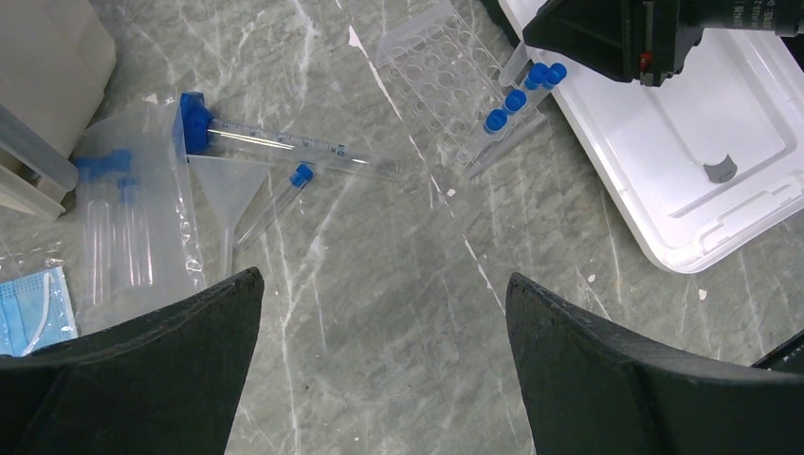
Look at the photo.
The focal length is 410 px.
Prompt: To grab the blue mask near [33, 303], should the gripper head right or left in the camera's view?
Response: left

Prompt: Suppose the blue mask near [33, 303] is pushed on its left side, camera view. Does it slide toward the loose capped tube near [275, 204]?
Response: yes

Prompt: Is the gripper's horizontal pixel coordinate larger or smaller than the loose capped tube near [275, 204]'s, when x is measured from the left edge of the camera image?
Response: larger

